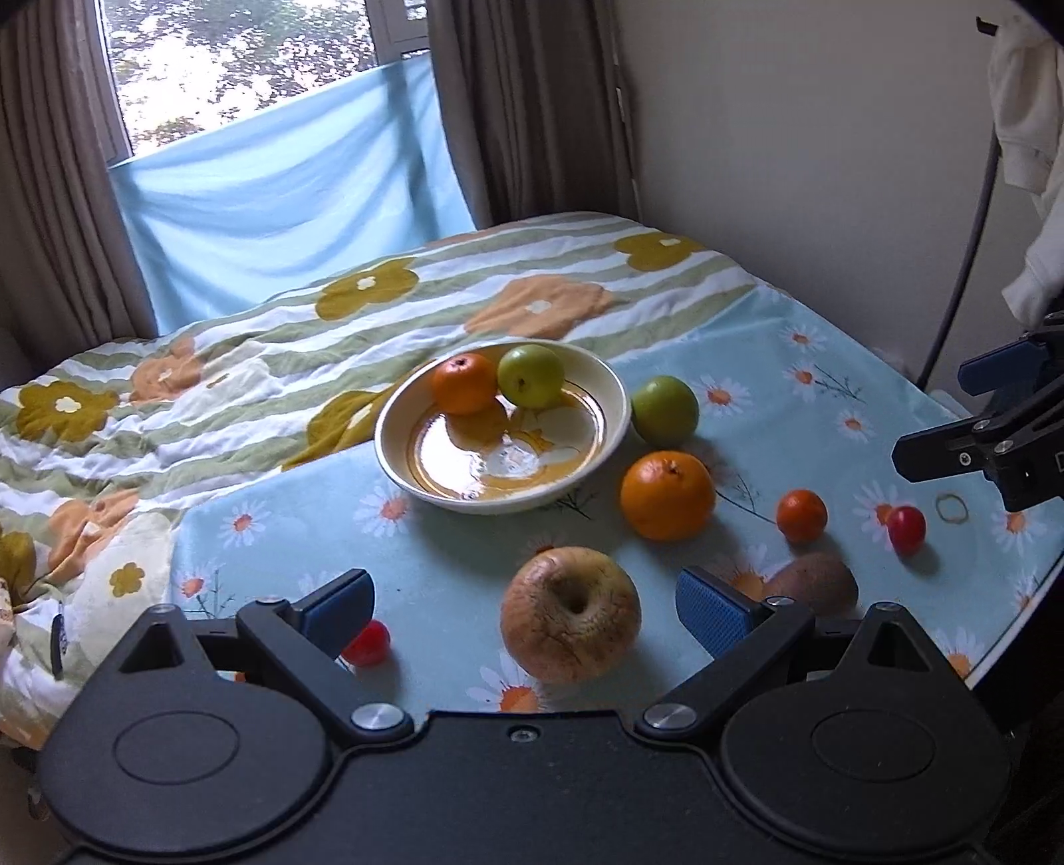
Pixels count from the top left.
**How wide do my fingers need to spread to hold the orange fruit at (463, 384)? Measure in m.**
0.056 m

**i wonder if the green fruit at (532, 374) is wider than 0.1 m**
no

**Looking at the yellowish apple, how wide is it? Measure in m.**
0.071 m

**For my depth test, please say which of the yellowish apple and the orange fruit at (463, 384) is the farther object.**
the orange fruit

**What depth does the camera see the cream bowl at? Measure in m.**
0.381 m

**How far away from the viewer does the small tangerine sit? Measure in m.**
0.281 m

